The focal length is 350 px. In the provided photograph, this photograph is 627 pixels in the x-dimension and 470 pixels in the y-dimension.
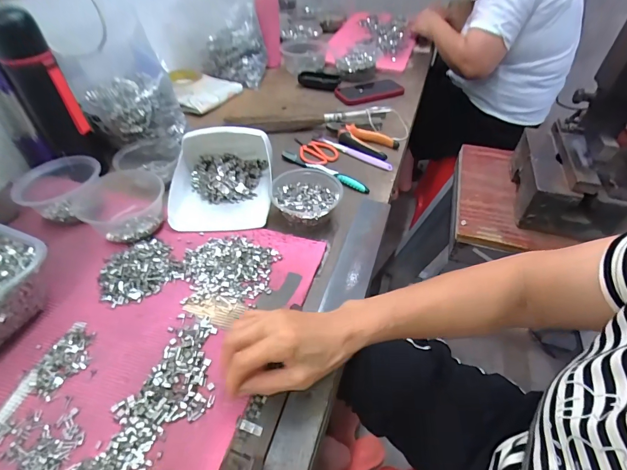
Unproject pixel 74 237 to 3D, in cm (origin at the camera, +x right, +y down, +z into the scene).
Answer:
(-34.6, 0.4, 50.3)

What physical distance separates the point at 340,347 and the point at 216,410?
5.35 inches

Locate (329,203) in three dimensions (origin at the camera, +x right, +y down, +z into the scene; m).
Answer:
(0.024, -0.047, 0.516)

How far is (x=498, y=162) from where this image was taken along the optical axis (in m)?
0.72

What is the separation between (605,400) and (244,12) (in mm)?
991

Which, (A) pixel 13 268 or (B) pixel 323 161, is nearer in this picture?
(A) pixel 13 268

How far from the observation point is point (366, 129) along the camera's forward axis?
715mm

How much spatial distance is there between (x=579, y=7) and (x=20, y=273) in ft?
4.26

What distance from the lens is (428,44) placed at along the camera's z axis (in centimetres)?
116.8

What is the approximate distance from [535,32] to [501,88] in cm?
15.9

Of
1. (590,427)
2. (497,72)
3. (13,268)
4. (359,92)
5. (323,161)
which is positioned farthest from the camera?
(497,72)

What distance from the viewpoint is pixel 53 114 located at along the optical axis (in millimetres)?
526

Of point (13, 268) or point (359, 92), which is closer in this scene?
point (13, 268)

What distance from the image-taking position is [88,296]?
42.4 cm

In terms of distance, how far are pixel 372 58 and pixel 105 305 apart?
89.8 centimetres

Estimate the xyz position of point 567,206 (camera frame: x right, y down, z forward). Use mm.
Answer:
(391, -44, 535)

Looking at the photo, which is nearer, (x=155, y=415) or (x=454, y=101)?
(x=155, y=415)

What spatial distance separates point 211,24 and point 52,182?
60.8cm

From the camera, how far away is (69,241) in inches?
19.72

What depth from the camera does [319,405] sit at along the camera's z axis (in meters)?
0.35

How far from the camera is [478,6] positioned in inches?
35.74

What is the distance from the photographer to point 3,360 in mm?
369

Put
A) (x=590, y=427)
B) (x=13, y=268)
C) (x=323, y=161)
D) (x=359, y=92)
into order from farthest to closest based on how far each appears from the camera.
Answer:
(x=359, y=92)
(x=323, y=161)
(x=13, y=268)
(x=590, y=427)
